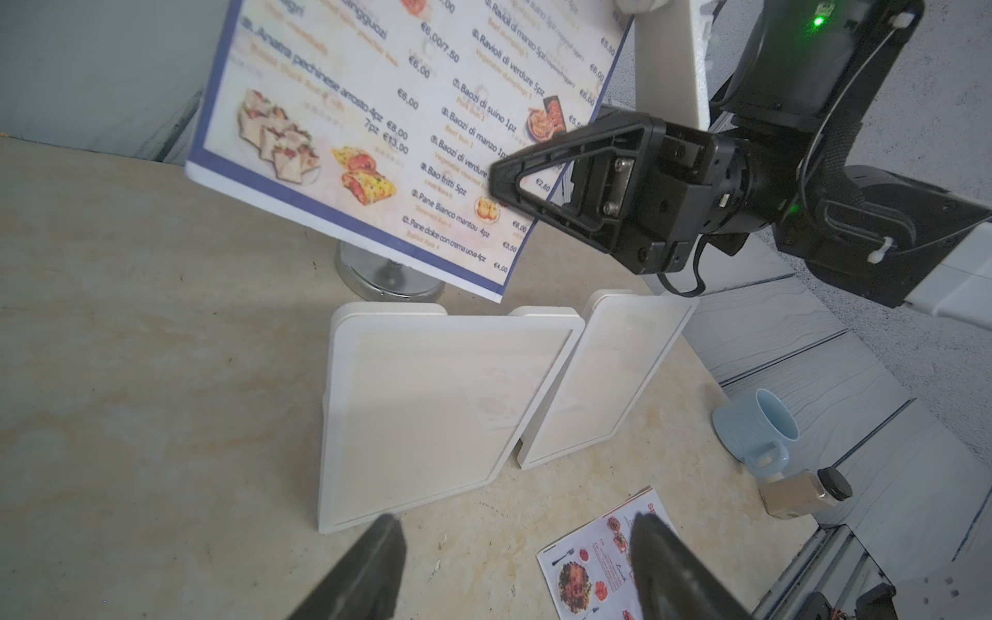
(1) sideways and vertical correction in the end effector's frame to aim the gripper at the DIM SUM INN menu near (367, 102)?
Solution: Left 2.2 inches / up 4.0 inches.
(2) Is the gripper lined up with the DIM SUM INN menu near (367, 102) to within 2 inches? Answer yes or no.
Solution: No.
